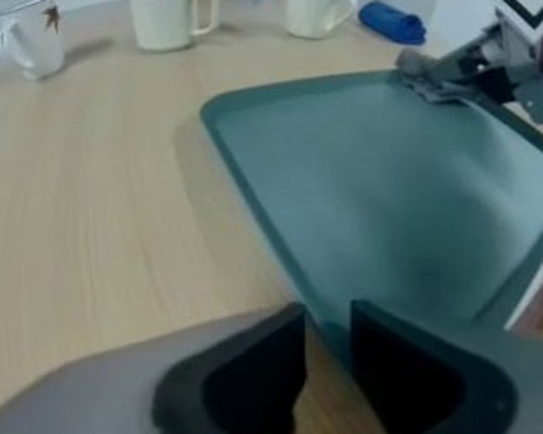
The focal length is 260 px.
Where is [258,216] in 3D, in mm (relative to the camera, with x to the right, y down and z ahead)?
(-7, 0, 149)

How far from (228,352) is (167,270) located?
0.070 m

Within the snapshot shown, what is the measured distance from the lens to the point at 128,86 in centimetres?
24.3

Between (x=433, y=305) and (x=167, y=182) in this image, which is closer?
(x=433, y=305)

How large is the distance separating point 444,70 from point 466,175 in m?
0.132

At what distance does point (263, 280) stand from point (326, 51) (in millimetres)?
341

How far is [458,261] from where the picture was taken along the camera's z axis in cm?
13.3

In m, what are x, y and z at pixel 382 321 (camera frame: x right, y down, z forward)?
(0.037, 0.037, 0.084)

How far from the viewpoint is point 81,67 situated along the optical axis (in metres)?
0.277

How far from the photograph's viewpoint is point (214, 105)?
20.0 centimetres

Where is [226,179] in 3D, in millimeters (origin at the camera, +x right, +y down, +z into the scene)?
(-29, -24, 168)

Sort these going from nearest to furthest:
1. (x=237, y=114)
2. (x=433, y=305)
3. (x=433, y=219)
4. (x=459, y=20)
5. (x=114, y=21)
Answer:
(x=433, y=305) → (x=433, y=219) → (x=237, y=114) → (x=114, y=21) → (x=459, y=20)

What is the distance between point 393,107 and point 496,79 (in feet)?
0.383

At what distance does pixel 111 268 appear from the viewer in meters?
0.128

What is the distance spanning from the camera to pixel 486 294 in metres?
0.122

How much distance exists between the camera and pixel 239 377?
7.1 centimetres

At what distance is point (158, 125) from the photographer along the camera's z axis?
202mm

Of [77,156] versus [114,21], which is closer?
[77,156]

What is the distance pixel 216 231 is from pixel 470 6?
136.7 cm

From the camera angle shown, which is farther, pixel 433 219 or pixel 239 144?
pixel 239 144

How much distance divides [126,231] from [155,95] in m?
0.156

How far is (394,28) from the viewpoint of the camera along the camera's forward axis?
0.373m

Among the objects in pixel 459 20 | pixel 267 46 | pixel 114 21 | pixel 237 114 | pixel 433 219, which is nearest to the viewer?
pixel 433 219
